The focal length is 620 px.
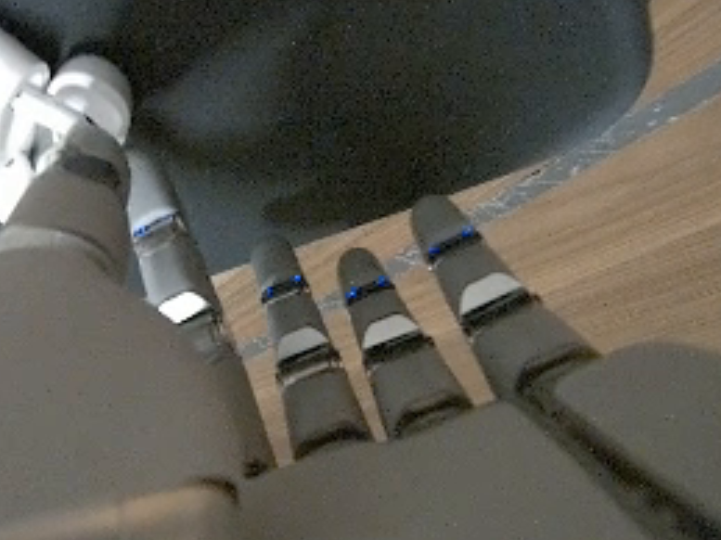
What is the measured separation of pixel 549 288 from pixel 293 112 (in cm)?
29.2

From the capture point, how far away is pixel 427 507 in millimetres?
66

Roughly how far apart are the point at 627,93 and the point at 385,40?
6.6cm

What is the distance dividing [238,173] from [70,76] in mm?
62

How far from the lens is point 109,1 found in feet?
0.45

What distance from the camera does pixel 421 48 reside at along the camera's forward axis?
161mm

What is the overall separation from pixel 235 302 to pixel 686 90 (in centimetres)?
26.6

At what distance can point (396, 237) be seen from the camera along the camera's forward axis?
0.37 metres

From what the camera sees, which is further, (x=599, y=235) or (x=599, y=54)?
(x=599, y=235)

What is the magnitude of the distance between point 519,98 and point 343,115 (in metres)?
0.04

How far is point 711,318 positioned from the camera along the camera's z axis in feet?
1.55

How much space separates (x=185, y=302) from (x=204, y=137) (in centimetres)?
6.5

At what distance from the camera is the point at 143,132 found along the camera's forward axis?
0.17 meters

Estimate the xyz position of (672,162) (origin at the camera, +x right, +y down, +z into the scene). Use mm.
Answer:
(136, -44, 332)

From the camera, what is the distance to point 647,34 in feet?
0.56

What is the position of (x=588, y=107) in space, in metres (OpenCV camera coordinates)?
(0.056, -0.039, 0.183)

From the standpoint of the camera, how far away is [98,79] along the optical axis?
13.9 cm

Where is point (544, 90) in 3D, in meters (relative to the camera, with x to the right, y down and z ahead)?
(0.043, -0.042, 0.176)

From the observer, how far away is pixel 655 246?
15.53 inches

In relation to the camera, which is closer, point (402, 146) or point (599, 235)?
point (402, 146)
